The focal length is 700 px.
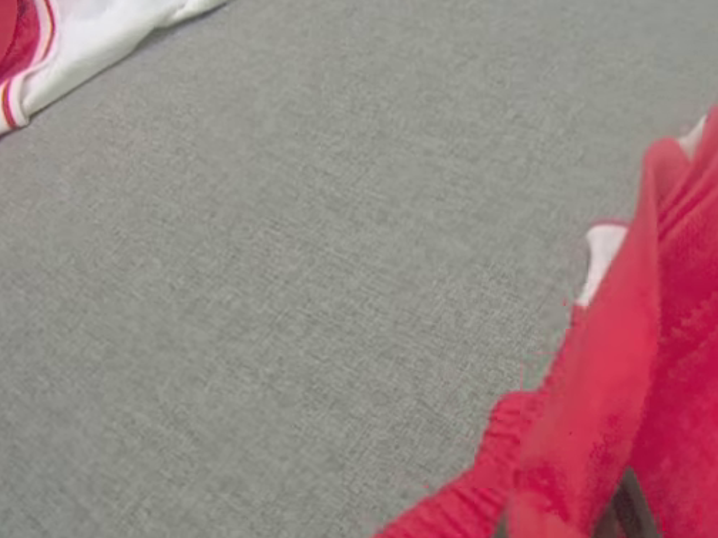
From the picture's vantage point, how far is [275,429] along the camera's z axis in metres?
0.205

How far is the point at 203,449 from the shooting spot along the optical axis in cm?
21.2

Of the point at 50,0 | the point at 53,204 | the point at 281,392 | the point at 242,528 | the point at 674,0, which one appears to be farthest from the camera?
the point at 50,0

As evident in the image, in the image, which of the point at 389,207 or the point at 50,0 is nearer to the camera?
the point at 389,207

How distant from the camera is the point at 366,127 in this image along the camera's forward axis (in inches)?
10.82

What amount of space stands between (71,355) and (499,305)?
0.142m

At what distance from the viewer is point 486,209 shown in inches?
8.91

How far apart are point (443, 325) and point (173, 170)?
14.1 cm

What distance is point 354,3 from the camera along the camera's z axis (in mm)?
341

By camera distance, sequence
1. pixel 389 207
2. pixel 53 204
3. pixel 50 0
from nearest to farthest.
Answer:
pixel 389 207
pixel 53 204
pixel 50 0

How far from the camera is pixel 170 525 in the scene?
0.661ft

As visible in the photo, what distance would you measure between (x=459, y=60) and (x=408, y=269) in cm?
10.6

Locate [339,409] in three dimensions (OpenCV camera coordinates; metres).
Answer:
(-0.005, 0.039, 0.200)

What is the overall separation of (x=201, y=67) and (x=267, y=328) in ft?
0.518

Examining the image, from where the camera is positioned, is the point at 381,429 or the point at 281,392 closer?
the point at 381,429

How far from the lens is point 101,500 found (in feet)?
0.712

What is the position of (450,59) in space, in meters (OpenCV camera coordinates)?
(0.036, -0.082, 0.288)

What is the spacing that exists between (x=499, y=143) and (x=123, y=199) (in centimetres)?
14.3

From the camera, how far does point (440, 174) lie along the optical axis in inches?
9.62

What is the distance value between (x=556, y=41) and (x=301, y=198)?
0.376 feet

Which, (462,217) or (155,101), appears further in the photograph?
(155,101)

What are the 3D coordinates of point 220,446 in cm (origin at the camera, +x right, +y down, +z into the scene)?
(-3.8, 5.0, 21.0)

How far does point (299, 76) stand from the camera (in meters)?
0.314
